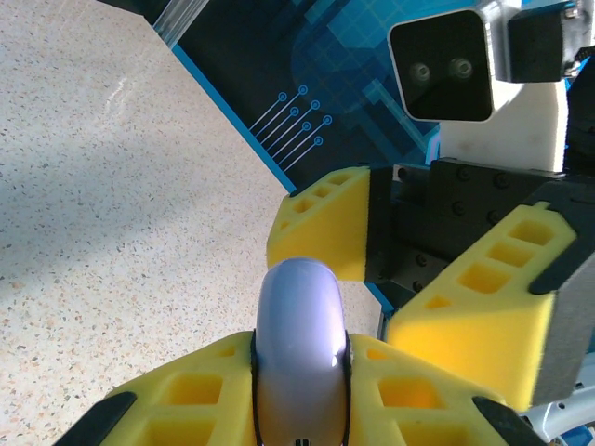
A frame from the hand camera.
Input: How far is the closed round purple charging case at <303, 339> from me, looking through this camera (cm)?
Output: roughly 7.1 cm
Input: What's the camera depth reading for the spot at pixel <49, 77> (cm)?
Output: roughly 38.4 cm
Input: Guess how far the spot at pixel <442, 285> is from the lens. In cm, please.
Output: roughly 9.6 cm
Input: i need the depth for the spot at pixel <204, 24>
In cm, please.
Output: roughly 70.8 cm
